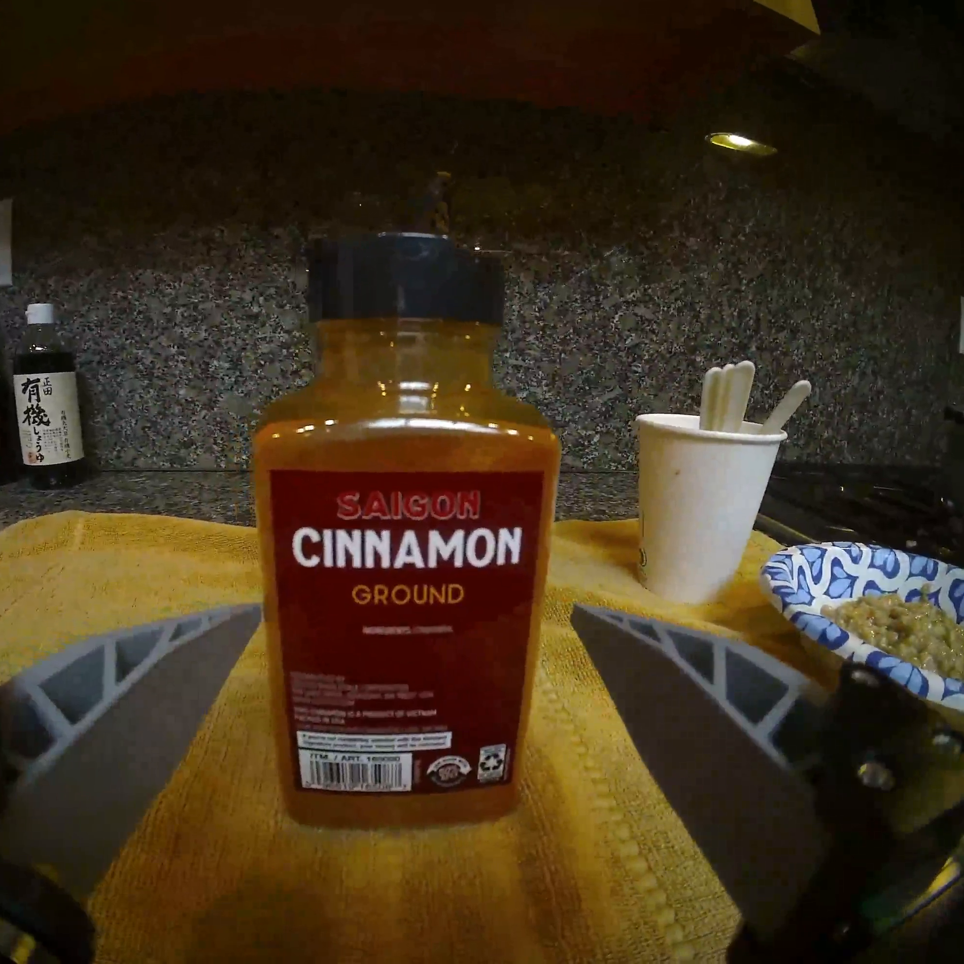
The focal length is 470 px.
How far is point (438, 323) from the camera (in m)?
0.11
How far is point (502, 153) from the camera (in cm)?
52.2
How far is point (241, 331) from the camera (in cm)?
54.8
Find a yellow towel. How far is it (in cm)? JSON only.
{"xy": [594, 871], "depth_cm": 11.8}
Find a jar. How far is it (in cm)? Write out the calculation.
Location: (408, 480)
Endpoints: (260, 538), (552, 520)
Span in pixels = √((552 − 260)² + (538 − 520)²) = 293 px
Real span ≈ 6.8 cm
Distance from the camera = focal length × real span / span in pixels = 470 × 6.8 / 293 = 10.9 cm
